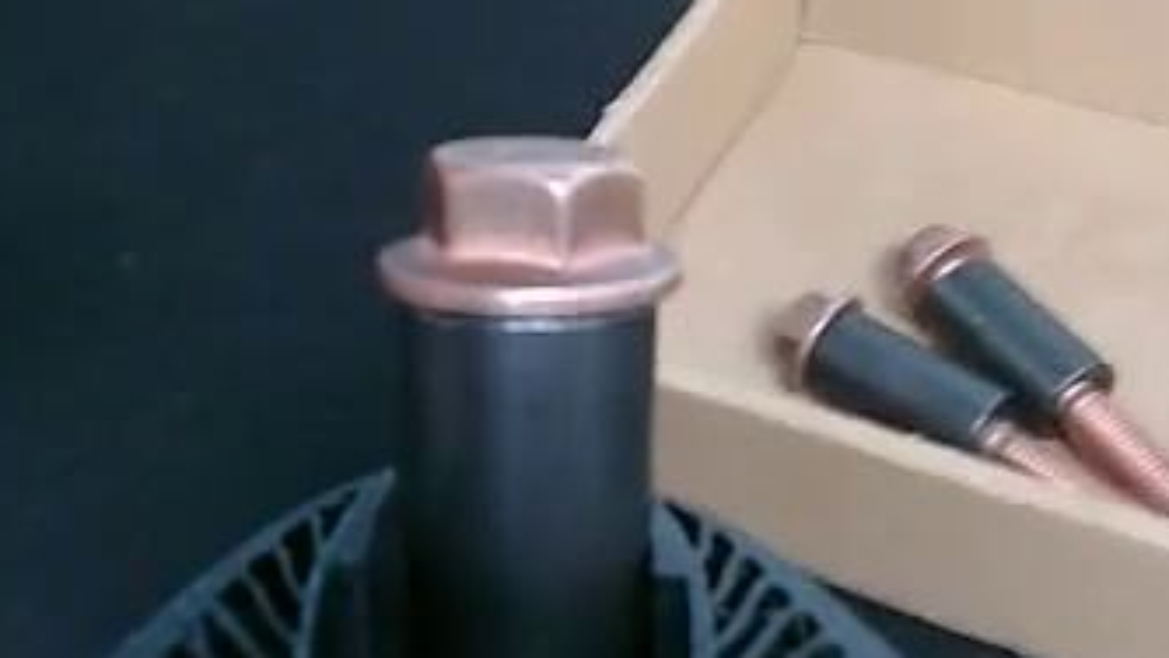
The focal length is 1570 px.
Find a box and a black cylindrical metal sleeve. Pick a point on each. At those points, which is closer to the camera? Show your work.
Box: pixel (1118, 106), depth ≈ 36.0 cm
Black cylindrical metal sleeve: pixel (526, 488), depth ≈ 11.9 cm
Depths: 11.9 < 36.0
Answer: black cylindrical metal sleeve
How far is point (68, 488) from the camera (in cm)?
30.2
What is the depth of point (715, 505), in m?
0.27
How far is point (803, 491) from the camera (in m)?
0.26
